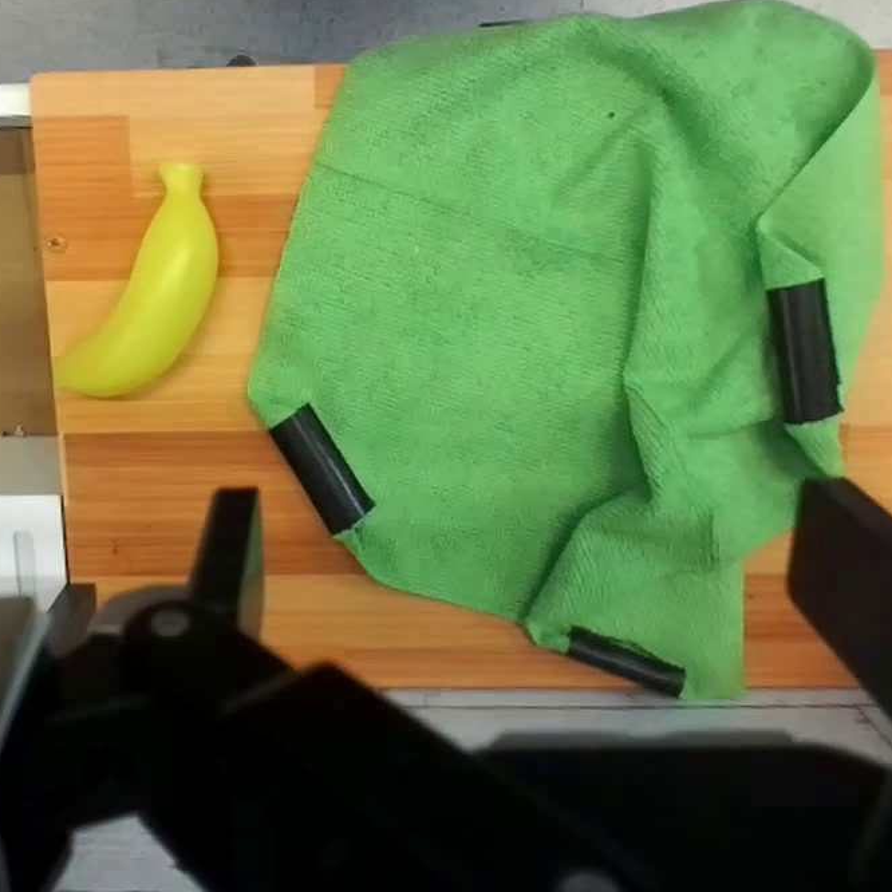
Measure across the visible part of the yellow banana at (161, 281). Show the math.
Actual size ≈ 8.2 cm
Edge pixels: (99, 397), (204, 203)
Size in the image = √((204 − 99)² + (397 − 203)²) = 221 px
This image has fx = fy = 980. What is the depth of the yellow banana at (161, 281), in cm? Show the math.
Depth = focal length × actual size ÷ size in the image = 980 × 8.2 ÷ 221 = 36.4 cm
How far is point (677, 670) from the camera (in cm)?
36.5
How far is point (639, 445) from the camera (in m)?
0.341
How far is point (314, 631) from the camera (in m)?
0.401
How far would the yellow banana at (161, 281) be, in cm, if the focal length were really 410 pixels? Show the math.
Depth = focal length × actual size ÷ size in the image = 410 × 8.2 ÷ 221 = 15.2 cm
